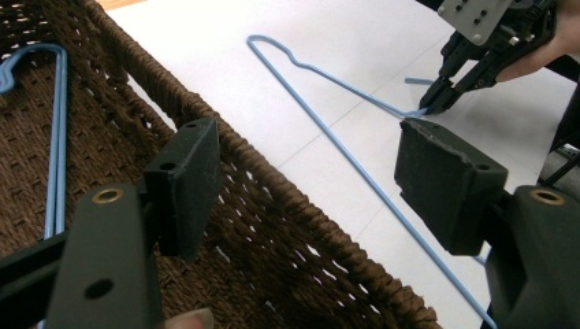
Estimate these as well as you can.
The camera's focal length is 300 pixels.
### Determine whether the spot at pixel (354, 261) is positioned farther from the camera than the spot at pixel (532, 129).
no

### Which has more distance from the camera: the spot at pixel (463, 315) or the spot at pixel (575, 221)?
The more distant is the spot at pixel (463, 315).

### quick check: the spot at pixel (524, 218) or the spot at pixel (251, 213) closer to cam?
The spot at pixel (524, 218).

